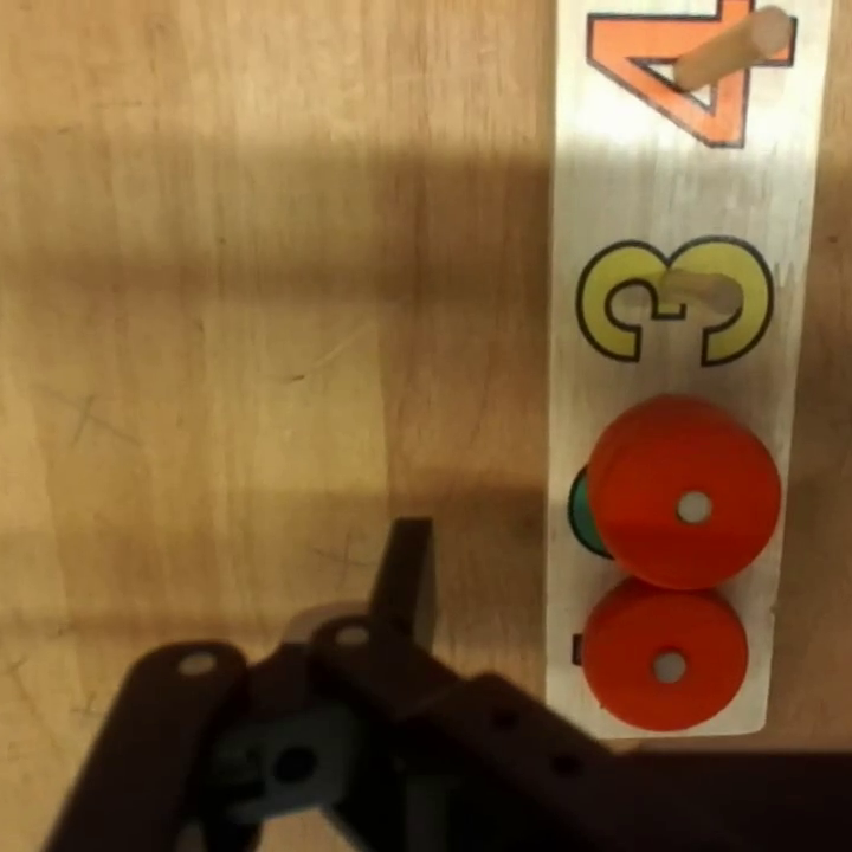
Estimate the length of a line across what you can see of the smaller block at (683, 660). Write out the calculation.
Real size ≈ 3.7 cm
Edges: (582, 647), (747, 669)
Size in pixels = √((747 - 582)² + (669 - 647)²) = 166 px
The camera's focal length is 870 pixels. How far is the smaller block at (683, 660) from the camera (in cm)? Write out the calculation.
Depth = focal length · real size / size in pixels = 870 · 3.7 / 166 = 19.4 cm
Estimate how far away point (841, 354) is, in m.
0.198
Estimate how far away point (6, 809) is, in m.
0.216
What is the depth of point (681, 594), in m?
0.185
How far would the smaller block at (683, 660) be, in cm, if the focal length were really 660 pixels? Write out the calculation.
Depth = focal length · real size / size in pixels = 660 · 3.7 / 166 = 14.7 cm
